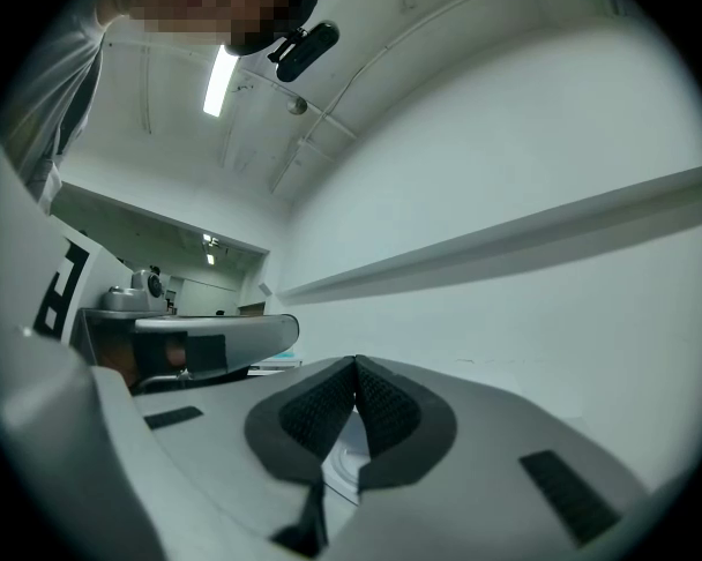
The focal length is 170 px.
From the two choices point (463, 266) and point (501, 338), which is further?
point (463, 266)

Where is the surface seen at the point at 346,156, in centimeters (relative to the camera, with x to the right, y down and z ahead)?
(-4.7, -121.2, 148.2)

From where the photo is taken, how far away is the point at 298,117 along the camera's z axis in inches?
54.24

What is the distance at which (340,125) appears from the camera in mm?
1299

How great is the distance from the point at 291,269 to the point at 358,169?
122.4cm

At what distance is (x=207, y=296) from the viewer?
3.587 m

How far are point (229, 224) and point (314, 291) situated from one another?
1.518 m

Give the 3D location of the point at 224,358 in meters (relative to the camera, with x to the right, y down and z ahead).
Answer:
(-0.067, 0.042, 0.078)

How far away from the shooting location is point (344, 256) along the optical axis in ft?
3.673

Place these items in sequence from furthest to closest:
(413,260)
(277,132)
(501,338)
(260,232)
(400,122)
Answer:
(260,232), (277,132), (400,122), (413,260), (501,338)

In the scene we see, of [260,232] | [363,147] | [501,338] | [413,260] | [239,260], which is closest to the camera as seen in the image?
[501,338]

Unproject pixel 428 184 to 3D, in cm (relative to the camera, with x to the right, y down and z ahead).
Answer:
(36.6, -45.4, 71.3)

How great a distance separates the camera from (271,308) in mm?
2116

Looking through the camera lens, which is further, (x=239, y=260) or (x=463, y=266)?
(x=239, y=260)

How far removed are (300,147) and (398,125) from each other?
108.4 cm

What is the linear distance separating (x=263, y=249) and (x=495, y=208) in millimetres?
2446

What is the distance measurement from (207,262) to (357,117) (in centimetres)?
449.4

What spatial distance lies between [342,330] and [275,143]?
2.248 metres

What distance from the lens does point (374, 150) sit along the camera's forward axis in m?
1.137

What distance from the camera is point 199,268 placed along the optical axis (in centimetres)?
350.3

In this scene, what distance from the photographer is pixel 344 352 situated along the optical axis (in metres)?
1.124

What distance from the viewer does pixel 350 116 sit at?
4.113ft

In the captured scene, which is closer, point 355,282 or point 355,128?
point 355,282
